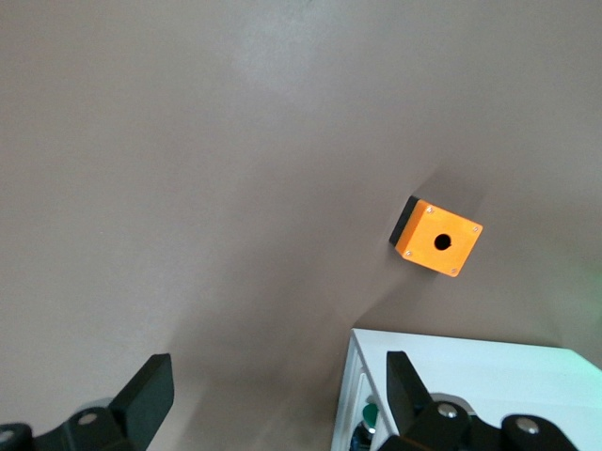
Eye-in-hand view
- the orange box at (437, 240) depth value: 17.7 in
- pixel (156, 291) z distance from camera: 20.0 in
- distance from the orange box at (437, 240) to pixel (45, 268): 20.5 in
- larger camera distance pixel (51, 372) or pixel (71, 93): Pixel (51, 372)
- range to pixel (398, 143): 18.4 in
